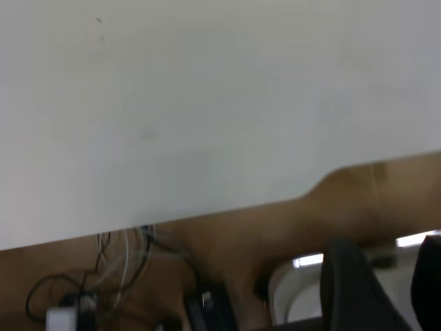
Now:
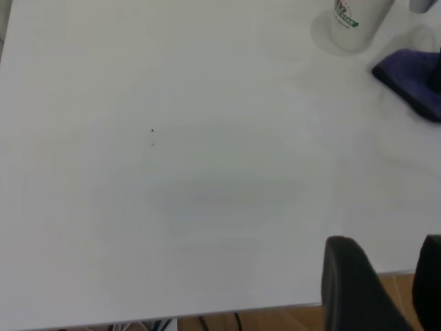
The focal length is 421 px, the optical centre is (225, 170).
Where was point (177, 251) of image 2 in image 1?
[148, 161]
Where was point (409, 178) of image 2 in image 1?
[385, 62]
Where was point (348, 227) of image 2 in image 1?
[320, 121]
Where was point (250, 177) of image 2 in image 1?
[217, 74]
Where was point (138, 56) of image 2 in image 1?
out of view
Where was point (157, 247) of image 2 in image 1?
[127, 159]
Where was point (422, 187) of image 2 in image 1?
[397, 70]
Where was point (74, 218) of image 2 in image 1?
[32, 135]
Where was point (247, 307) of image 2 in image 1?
[222, 209]
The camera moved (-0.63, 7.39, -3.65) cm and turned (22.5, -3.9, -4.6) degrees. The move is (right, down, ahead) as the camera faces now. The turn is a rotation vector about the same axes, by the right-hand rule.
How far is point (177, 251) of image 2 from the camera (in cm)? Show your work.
Same point in image 1: (148, 161)
Lens distortion: small
With the camera's turn undone = (148, 161) rotated by (-22.5, 3.9, 4.6) degrees = (167, 327)
Shift in y = 327 - 251 = 76 px
Pixels from centre = 327 - 170 = 157 px
Depth = (focal length * move down - pixels from centre * move ahead) / shift = (421 * 7.39 - 157 * (-3.65)) / 76 = (3111.19 - (-573.05)) / 76 = 3684.24 / 76 = 48.5 cm
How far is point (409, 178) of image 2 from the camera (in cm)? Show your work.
Same point in image 1: (385, 62)
Lens distortion: small
With the camera's turn undone = (385, 62) rotated by (-22.5, 3.9, 4.6) degrees = (418, 244)
Shift in y = 244 - 178 = 66 px
Pixels from centre = 244 - 170 = 74 px
Depth = (focal length * move down - pixels from centre * move ahead) / shift = (421 * 7.39 - 74 * (-3.65)) / 66 = (3111.19 - (-270.1)) / 66 = 3381.29 / 66 = 51.2 cm
